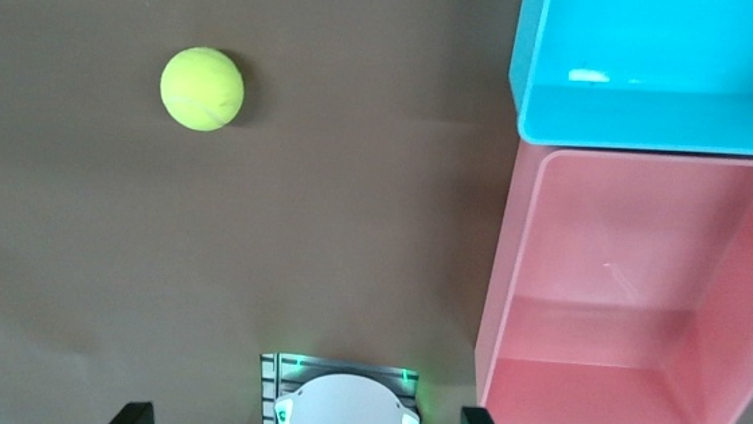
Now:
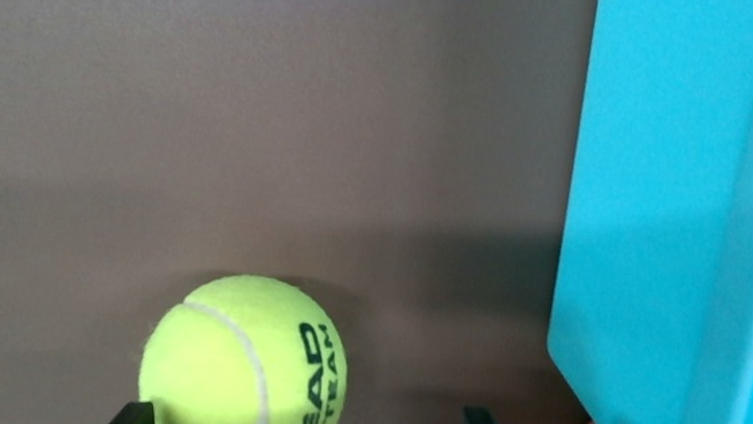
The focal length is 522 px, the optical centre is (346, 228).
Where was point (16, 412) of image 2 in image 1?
[269, 110]
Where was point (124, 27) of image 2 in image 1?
out of view
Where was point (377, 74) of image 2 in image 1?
out of view
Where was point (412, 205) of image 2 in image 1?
[443, 12]
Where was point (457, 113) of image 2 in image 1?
out of view
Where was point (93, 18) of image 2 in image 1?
out of view
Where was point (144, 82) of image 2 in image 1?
out of view
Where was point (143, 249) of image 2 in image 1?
[322, 35]
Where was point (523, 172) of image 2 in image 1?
out of view
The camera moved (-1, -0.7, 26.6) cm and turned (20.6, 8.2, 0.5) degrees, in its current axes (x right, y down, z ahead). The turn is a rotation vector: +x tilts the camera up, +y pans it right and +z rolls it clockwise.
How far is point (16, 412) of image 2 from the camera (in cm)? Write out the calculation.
Same point in image 1: (269, 110)
Lens distortion: small
With the camera's turn undone = (269, 110) rotated by (-20.6, -8.2, -0.5) degrees = (191, 301)
Disparity in x = 191 - 16 = 175 px
Pixels from centre = 191 - 346 = -155 px
Depth = (focal length * move right - pixels from centre * move ahead) / disparity = (522 * (-1) - (-155) * 26.6) / 175 = (-522 - (-4123)) / 175 = 3601 / 175 = 20.6 cm
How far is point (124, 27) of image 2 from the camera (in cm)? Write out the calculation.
Same point in image 1: out of view, so can't triangulate
Estimated depth ≈ 17.7 cm
